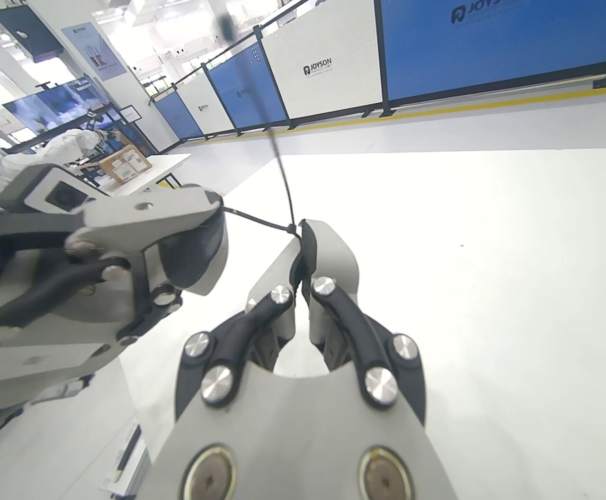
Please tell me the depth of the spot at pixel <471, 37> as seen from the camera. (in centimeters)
151.6 centimeters
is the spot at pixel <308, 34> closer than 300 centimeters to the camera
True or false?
true
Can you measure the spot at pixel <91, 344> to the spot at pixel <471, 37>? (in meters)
2.418 meters
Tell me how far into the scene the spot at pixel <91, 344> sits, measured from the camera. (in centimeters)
10.0 centimeters
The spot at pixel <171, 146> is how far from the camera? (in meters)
3.990 meters
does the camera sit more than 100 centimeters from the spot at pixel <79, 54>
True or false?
true
